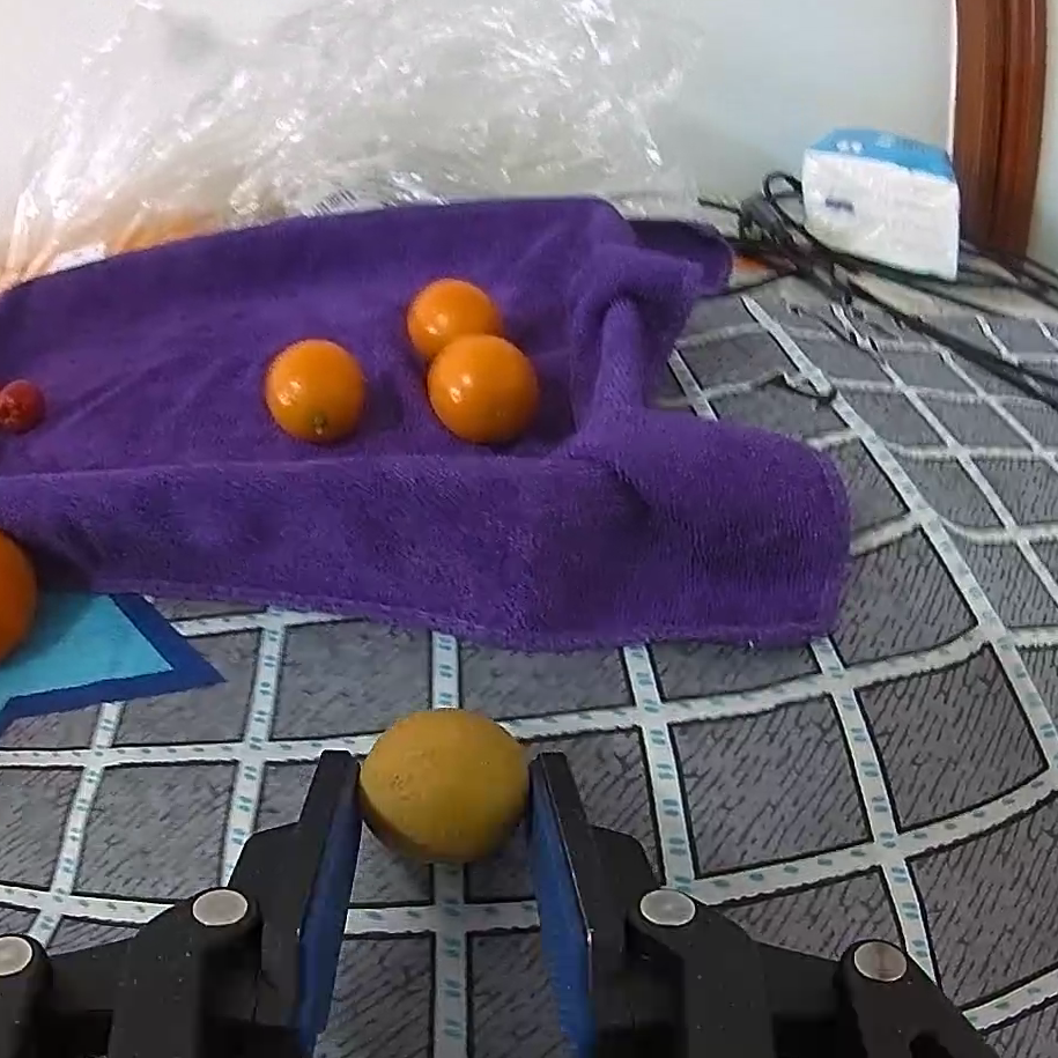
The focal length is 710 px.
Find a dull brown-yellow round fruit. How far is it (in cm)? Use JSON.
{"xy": [444, 777], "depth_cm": 10.5}
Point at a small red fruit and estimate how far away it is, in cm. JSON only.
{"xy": [21, 401], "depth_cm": 25.6}
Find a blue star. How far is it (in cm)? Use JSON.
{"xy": [91, 646], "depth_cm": 17.9}
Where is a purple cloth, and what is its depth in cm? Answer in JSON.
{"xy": [631, 522], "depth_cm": 14.3}
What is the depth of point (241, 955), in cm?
7.1
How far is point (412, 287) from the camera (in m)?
0.290
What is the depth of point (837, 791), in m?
0.119
